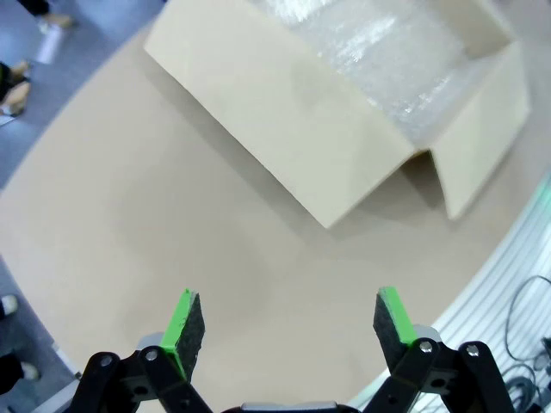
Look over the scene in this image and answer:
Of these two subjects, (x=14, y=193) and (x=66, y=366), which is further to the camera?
(x=66, y=366)

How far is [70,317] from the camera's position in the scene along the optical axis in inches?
14.60

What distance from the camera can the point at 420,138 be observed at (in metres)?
0.314

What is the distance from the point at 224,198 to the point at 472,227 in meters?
0.333

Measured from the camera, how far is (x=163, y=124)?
0.379 meters

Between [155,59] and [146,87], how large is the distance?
0.143 feet

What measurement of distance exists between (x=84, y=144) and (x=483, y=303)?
29.16 inches

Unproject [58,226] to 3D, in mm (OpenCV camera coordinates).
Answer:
(-313, 23, 376)

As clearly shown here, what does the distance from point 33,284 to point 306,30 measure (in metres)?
0.553

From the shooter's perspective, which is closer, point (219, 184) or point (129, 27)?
point (219, 184)

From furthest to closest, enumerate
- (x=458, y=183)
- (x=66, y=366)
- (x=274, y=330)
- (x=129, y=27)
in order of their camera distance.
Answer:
(x=129, y=27) → (x=66, y=366) → (x=274, y=330) → (x=458, y=183)

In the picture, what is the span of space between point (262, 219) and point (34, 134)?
181.7cm

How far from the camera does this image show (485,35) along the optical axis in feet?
1.038

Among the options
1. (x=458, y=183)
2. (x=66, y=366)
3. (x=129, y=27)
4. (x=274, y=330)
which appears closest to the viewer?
(x=458, y=183)

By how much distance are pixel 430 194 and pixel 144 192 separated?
0.370 metres

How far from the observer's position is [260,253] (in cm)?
37.2

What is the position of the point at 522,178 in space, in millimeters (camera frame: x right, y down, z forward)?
(377, -50, 369)

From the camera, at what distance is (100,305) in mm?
371

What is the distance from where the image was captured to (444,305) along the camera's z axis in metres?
0.365

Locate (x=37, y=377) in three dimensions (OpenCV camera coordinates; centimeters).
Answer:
(-143.5, 100.3, 128.4)

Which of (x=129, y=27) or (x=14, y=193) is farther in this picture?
(x=129, y=27)

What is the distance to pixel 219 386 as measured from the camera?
36.5 cm

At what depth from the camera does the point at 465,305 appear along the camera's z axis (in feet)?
1.623
